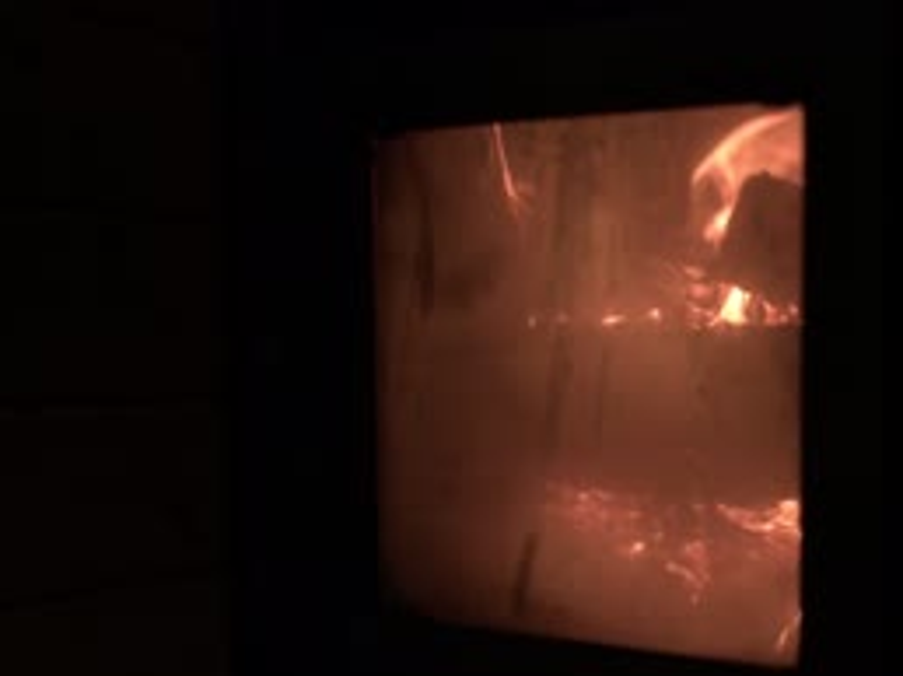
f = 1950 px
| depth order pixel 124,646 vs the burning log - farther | pixel 124,646 |
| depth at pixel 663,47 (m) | 1.31 |
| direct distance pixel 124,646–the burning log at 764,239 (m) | 0.66 |
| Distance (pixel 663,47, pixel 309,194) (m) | 0.33 |
